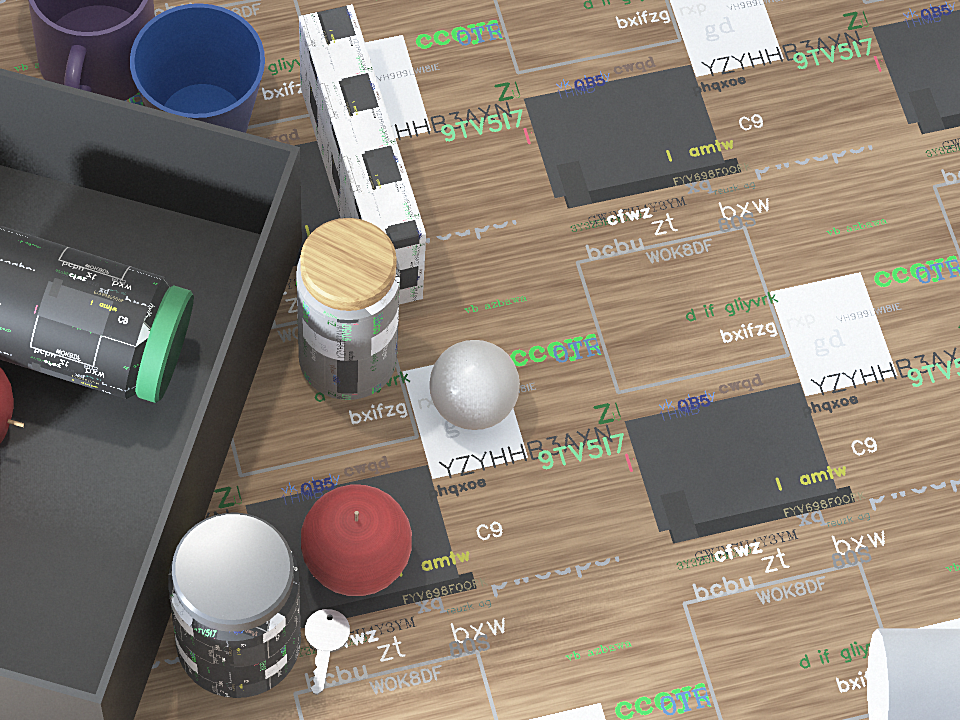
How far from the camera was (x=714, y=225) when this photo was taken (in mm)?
2018

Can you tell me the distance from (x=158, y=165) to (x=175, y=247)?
2.49 inches

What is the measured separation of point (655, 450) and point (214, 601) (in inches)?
13.10

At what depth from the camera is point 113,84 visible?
201.9cm

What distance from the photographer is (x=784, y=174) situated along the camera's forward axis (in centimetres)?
203.7

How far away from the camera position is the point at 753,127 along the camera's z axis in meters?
2.05

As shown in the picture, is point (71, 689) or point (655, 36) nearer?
point (71, 689)

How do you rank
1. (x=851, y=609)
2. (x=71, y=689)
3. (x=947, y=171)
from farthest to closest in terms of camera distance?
1. (x=947, y=171)
2. (x=851, y=609)
3. (x=71, y=689)

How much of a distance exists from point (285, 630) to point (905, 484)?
0.42 metres

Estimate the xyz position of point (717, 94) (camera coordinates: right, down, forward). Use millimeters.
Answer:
(160, -179, 2063)

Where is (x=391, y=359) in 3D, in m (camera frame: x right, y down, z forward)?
(-0.056, 0.000, 1.928)

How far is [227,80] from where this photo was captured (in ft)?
6.68

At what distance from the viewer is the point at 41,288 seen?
6.115 ft

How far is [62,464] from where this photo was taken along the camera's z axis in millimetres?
1918

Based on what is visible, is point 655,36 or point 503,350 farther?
point 655,36

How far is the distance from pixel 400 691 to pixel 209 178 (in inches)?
13.83

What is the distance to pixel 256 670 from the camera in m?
1.81
